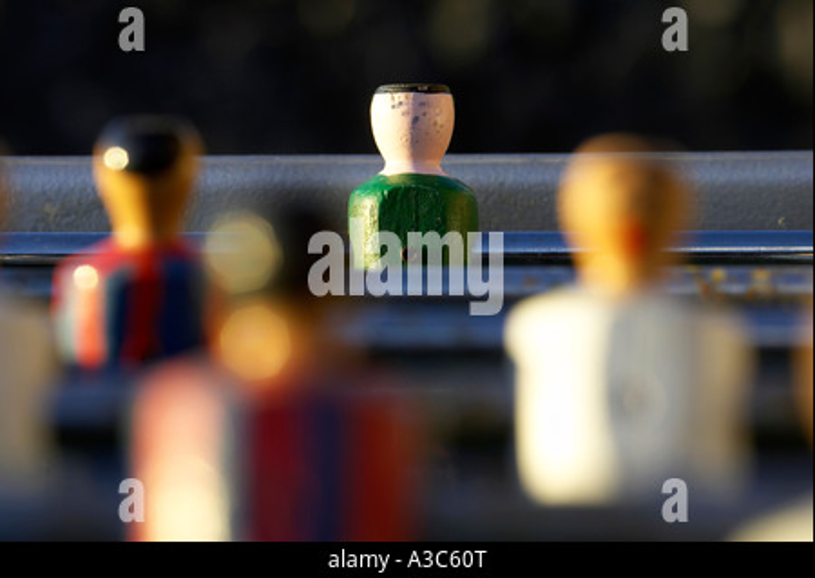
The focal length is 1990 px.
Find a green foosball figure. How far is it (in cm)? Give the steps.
Position in the image: (412, 183)
Endpoints: (408, 263), (415, 84)
Apparent span = sqrt((415 - 408)^2 + (263 - 84)^2) = 179 px
Physical span: about 4.6 cm
Depth = focal length * physical span / apparent span = 1990 * 4.6 / 179 = 51.1 cm
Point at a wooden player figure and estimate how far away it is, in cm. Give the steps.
Position in the image: (625, 350)
Endpoints: (611, 136), (632, 499)
Apparent span = sqrt((632 - 611)^2 + (499 - 136)^2) = 364 px
Physical span: about 6.6 cm
Depth = focal length * physical span / apparent span = 1990 * 6.6 / 364 = 36.1 cm
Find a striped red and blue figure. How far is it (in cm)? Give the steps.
Position in the image: (136, 254)
Endpoints: (116, 366), (158, 116)
Apparent span = sqrt((158 - 116)^2 + (366 - 116)^2) = 254 px
Physical span: about 4.9 cm
Depth = focal length * physical span / apparent span = 1990 * 4.9 / 254 = 38.4 cm
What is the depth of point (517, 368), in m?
0.375
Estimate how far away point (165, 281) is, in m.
0.380
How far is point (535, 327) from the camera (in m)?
0.370
